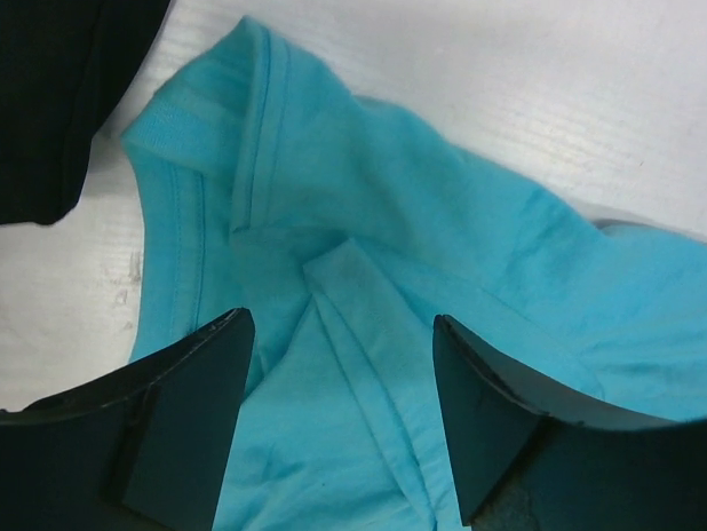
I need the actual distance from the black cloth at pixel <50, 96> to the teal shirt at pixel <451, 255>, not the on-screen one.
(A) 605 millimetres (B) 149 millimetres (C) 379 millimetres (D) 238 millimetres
B
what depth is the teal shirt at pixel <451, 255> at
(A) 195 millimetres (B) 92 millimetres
A
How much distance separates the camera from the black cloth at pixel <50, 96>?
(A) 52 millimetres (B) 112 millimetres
B
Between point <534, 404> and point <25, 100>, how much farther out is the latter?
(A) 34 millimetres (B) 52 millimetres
A
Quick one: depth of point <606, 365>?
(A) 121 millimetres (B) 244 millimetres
B
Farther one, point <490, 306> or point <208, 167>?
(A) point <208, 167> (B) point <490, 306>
B
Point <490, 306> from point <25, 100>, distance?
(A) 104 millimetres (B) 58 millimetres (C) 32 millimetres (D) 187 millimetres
D
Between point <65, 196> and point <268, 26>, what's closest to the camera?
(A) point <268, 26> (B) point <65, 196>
B
